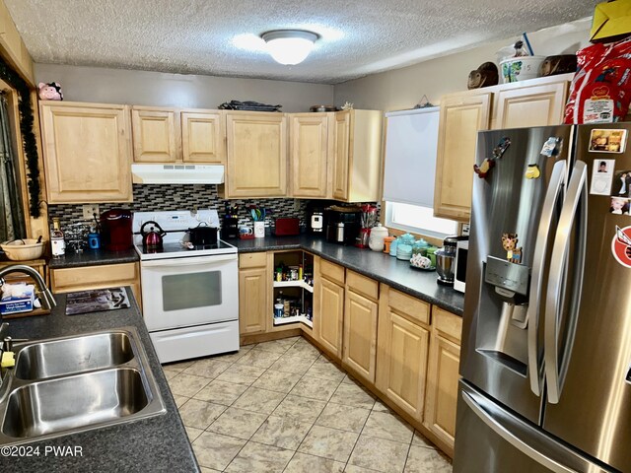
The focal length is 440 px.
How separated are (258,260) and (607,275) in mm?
2774

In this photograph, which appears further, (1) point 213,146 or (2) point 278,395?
(1) point 213,146

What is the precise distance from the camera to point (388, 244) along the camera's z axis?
136 inches

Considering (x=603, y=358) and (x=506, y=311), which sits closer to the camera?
(x=603, y=358)

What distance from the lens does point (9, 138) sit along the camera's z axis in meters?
3.16

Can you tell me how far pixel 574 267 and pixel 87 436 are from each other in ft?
5.02

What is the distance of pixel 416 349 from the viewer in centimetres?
256

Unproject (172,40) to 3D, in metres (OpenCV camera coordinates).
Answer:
(-0.89, -1.22, 2.75)

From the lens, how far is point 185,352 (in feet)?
11.6

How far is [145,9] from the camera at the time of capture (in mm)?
2146

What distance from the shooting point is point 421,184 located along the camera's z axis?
126 inches

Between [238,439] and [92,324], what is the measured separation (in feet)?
3.87

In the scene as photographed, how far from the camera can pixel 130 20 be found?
232cm

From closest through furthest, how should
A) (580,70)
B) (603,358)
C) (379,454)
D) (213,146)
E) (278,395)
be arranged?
1. (603,358)
2. (580,70)
3. (379,454)
4. (278,395)
5. (213,146)

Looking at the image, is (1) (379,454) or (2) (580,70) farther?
(1) (379,454)

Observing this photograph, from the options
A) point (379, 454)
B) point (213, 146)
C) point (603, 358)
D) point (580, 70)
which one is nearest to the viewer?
point (603, 358)

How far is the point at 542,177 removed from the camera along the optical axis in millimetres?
1553

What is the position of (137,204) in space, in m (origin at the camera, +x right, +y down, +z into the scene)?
(-1.54, -0.28, 3.84)

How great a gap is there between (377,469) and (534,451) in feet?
3.25

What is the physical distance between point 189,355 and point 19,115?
2175 millimetres

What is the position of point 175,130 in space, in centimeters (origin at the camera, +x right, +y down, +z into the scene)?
(-115, -87, 362)

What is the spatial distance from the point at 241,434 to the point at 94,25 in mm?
2469

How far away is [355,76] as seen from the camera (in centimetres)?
393
